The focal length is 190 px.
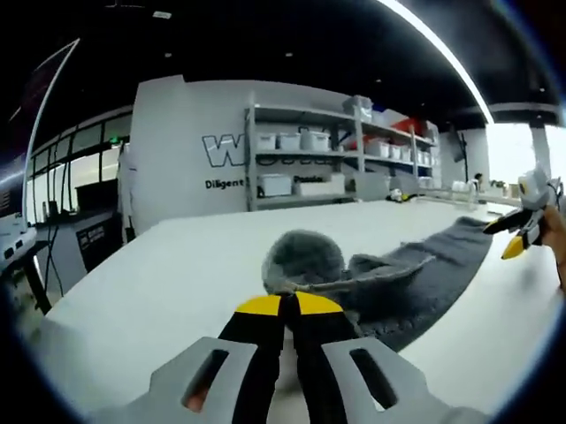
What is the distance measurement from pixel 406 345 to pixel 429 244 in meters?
0.279

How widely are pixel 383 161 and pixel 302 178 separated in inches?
62.29

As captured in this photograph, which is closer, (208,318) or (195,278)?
(208,318)

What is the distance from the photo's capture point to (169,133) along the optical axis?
198.6 cm

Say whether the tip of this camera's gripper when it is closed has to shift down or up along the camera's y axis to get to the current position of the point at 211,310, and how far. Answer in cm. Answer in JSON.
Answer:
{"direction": "down", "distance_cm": 7.3}

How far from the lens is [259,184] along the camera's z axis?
2344mm

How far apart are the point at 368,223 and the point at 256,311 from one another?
0.603m

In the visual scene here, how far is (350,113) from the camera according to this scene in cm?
256.6

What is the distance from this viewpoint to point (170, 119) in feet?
6.393

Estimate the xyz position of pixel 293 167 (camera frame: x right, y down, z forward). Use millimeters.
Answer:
(96, -663, 2768)

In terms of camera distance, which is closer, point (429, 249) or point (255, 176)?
point (429, 249)

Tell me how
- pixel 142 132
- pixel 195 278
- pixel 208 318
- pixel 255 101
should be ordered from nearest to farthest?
pixel 208 318 < pixel 195 278 < pixel 142 132 < pixel 255 101

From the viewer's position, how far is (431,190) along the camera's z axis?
942 mm

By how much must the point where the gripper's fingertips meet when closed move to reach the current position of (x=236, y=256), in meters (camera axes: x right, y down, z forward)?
(-0.103, 0.044, 0.252)

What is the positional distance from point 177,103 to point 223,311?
277.5cm

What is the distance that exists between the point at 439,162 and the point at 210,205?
5.326 m

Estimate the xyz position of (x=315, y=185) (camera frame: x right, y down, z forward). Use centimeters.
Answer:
(38.0, -35.4, 247.3)

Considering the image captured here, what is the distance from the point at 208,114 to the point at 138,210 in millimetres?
1613

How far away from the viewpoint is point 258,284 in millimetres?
264

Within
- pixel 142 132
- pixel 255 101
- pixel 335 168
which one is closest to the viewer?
pixel 142 132

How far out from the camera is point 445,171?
373.9 centimetres

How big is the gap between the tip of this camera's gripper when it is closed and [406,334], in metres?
0.138

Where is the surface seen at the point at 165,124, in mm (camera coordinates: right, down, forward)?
(-1619, -1160, 1934)

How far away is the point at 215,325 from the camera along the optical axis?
17.0 cm

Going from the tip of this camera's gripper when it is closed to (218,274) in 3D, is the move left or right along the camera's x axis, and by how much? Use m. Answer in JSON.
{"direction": "left", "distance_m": 0.114}

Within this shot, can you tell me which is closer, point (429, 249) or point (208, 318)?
point (208, 318)

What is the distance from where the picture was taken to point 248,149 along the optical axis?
2.412 m
